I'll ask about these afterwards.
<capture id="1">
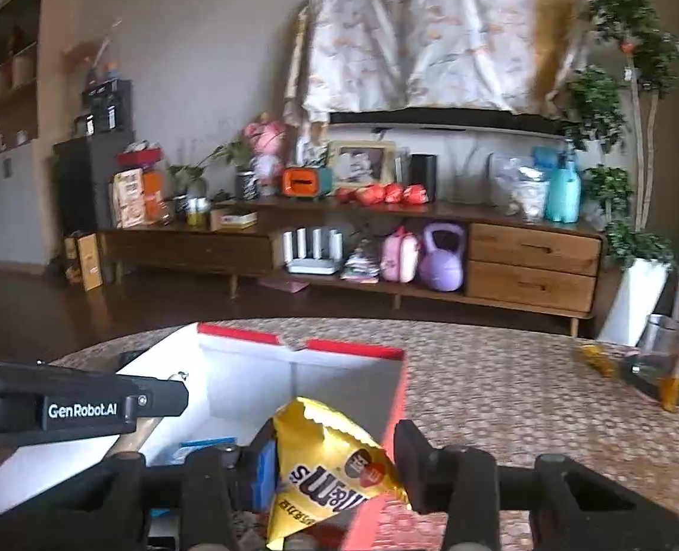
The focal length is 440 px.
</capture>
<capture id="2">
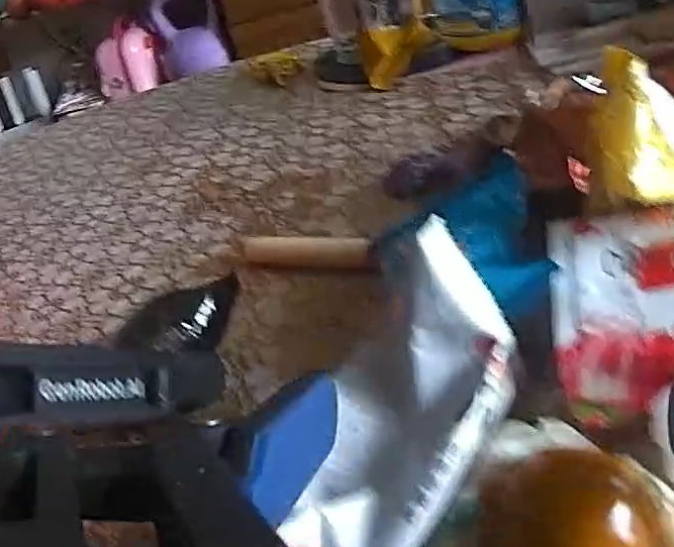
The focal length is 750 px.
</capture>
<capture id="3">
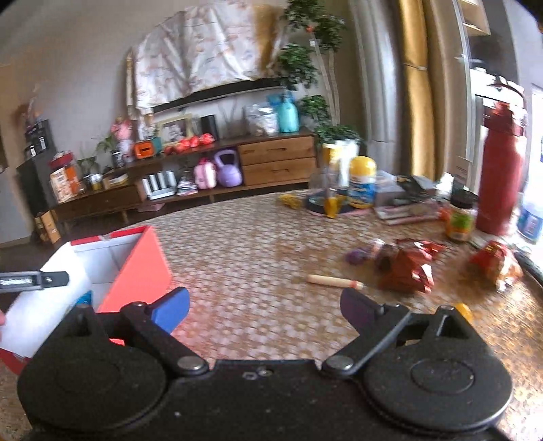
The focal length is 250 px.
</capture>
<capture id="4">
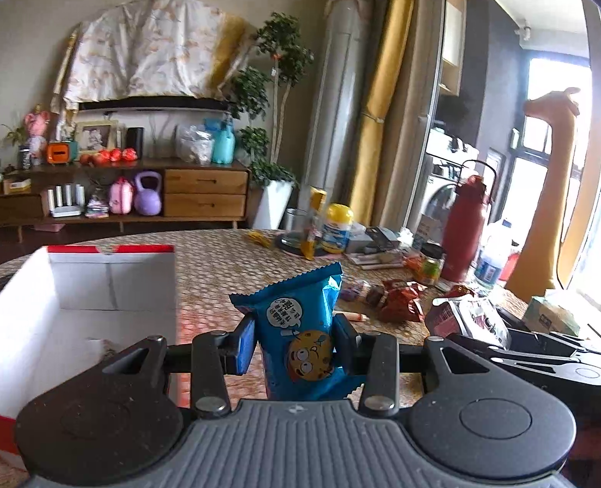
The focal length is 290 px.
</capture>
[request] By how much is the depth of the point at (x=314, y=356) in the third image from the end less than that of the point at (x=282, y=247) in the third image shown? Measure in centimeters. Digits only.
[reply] 18
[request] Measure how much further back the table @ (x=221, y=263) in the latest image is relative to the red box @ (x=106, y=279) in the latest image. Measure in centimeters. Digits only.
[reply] 23
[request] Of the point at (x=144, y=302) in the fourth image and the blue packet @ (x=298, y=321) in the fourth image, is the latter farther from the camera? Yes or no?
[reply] No
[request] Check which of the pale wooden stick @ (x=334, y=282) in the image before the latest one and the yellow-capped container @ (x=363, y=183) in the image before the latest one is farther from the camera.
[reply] yellow-capped container
